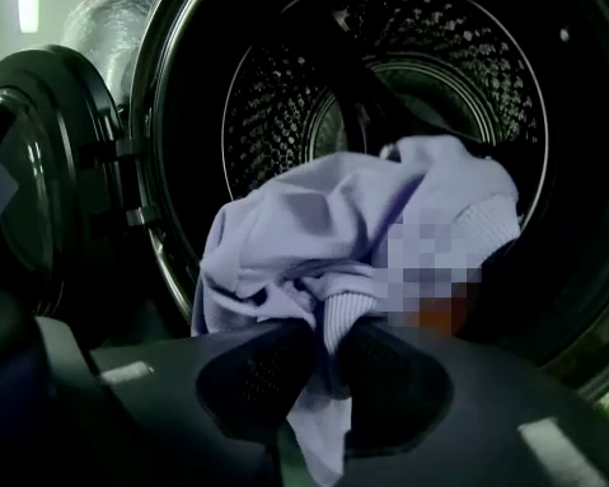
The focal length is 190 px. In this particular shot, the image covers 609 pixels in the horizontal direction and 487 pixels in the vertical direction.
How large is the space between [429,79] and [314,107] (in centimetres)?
31.3

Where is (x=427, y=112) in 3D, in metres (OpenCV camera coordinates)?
(0.285, -0.307, 0.331)

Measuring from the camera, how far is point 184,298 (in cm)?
23.3

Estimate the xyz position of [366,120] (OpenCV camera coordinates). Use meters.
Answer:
(0.160, -0.328, 0.429)

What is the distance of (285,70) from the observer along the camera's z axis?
0.310 meters

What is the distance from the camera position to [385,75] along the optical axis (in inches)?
13.73

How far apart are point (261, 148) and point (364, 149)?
25.0 cm

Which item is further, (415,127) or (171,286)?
(415,127)

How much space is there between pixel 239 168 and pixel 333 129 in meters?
0.293

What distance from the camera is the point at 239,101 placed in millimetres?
302

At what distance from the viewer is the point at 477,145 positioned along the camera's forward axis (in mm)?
302

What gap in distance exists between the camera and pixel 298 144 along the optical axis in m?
0.500

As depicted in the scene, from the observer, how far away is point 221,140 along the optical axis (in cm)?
22.9

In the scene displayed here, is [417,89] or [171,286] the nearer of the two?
[171,286]

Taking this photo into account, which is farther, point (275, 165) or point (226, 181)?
point (275, 165)

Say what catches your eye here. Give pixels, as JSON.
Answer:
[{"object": "purple garment", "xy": [347, 232]}]

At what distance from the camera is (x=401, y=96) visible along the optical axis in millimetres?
346

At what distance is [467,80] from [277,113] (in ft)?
1.510
